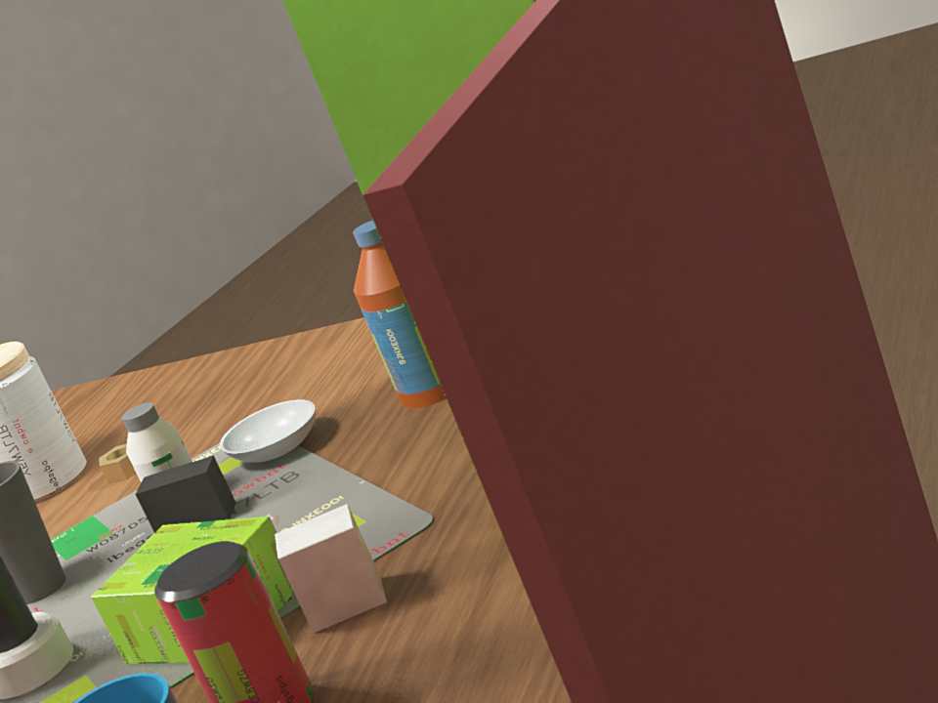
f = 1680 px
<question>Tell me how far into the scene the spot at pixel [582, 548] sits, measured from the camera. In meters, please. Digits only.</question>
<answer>0.84</answer>
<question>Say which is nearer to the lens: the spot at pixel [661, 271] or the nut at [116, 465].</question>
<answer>spot at pixel [661, 271]</answer>
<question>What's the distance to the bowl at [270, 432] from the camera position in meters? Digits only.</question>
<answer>1.58</answer>
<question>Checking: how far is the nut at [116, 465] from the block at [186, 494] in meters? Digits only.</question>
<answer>0.21</answer>
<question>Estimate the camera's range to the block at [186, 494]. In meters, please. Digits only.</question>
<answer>1.44</answer>
